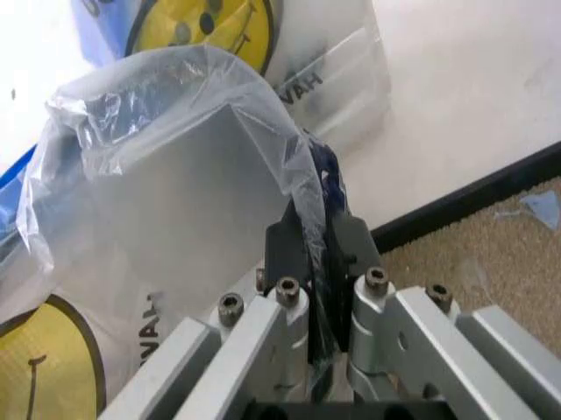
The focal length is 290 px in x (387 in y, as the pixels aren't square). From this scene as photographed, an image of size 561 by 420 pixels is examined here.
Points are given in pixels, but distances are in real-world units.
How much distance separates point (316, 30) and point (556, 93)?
1.071 feet

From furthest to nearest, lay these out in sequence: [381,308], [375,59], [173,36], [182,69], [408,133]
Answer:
[408,133] > [375,59] > [173,36] > [182,69] > [381,308]

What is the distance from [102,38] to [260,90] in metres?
0.249

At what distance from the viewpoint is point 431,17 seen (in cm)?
30.9

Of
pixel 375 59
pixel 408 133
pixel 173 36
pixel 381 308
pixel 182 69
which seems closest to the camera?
pixel 381 308

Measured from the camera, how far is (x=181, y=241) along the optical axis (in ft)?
0.526

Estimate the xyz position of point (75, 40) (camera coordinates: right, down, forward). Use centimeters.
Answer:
(-21.3, -13.7, 29.6)

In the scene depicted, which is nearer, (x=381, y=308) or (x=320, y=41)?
(x=381, y=308)

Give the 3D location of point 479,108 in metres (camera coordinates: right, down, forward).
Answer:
(0.267, -0.105, 0.370)

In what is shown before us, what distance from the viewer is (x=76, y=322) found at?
174 millimetres

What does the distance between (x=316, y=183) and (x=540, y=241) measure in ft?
1.505

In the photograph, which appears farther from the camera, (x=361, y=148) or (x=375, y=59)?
(x=361, y=148)

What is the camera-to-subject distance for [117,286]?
0.575ft

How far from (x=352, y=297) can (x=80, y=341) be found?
17.1 centimetres

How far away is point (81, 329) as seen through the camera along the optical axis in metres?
0.174

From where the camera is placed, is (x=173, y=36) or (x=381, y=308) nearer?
(x=381, y=308)

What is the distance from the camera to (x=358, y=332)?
9.0cm

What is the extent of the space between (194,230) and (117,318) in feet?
0.236

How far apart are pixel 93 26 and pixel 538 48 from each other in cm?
49.3

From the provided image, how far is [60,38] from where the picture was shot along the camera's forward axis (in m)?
0.301

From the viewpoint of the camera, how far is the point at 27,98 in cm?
33.8

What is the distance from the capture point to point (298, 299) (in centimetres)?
8.5

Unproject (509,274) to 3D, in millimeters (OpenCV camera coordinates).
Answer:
(331, 65, 399)
